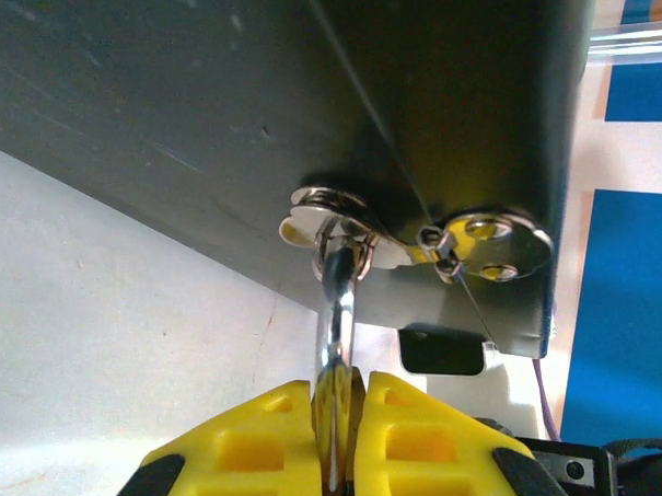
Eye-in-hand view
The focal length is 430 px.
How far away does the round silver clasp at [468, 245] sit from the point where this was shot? The camera is 2.9 inches from the round silver clasp at [468, 245].
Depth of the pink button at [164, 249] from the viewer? I can't see the pink button here.
